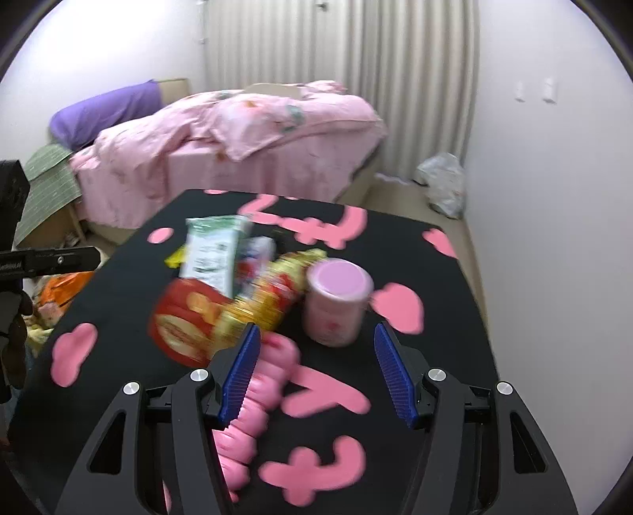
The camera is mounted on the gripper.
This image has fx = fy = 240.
What's the z-distance of the worktop seen at (455, 336) from the camera?
a: 77.4 cm
b: 42.8 cm
c: 23.6 cm
d: 13.1 cm
Answer: c
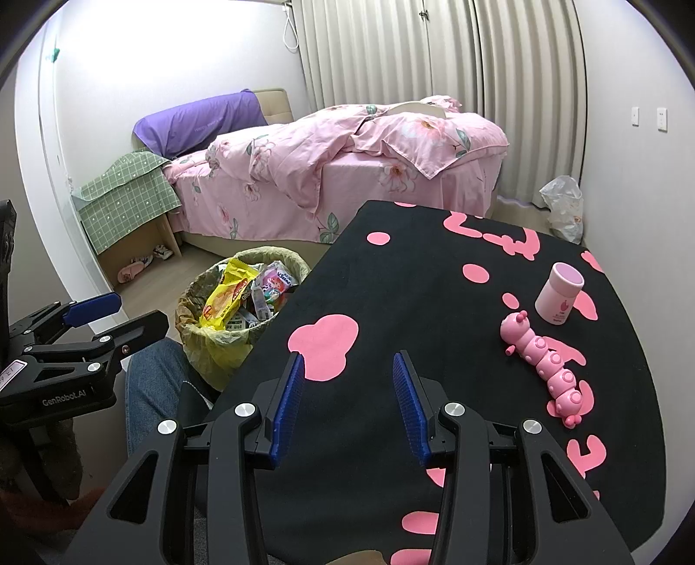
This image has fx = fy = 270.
What's the z-distance of the white plastic bag seen at (563, 208) from the camera?
a: 127.6 cm
b: 234.7 cm
Answer: a
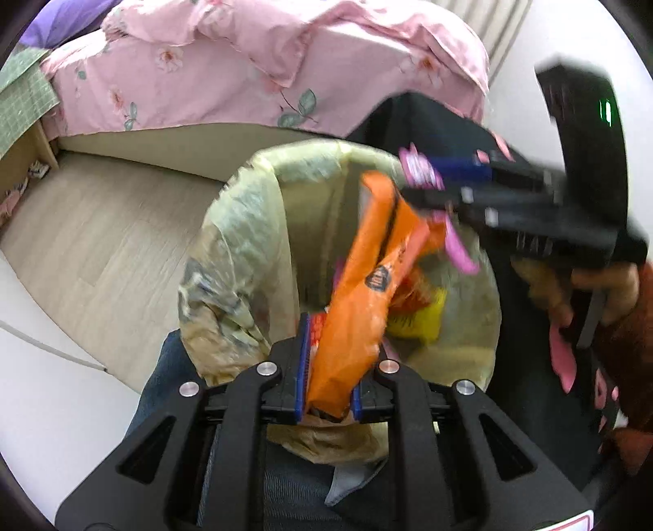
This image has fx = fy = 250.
What's the z-distance of the surface at (247, 132) from the camera?
a: 216.6 cm
b: 111.1 cm
c: 57.0 cm
Answer: c
